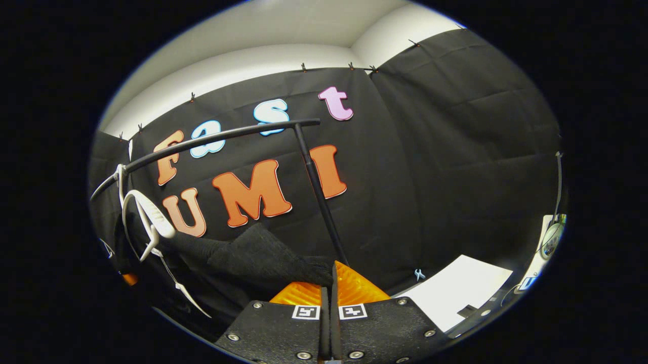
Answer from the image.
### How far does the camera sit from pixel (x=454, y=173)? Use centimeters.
79cm

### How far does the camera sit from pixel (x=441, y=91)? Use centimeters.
72cm

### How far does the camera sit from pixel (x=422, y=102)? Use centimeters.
89cm

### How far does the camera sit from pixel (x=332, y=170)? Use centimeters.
96cm

